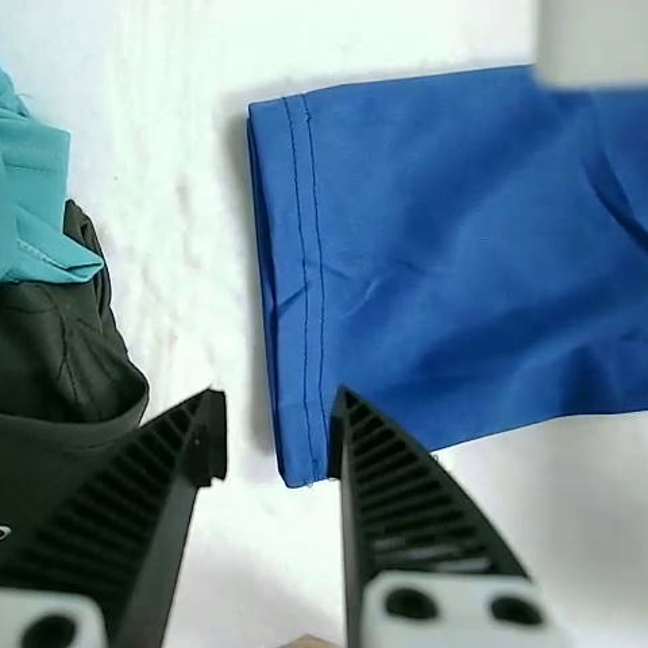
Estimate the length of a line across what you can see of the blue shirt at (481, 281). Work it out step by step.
Real size ≈ 14.0 cm
Edges: (461, 73), (496, 432)
Apparent size = √((496 - 461)² + (432 - 73)²) = 361 px
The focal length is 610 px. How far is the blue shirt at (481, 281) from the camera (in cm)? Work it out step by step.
Depth = focal length · real size / apparent size = 610 · 14.0 / 361 = 23.7 cm
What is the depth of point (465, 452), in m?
0.265
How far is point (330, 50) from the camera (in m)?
0.234
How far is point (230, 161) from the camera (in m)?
0.244
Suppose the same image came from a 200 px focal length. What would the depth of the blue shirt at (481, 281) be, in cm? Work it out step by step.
Depth = focal length · real size / apparent size = 200 · 14.0 / 361 = 7.8 cm
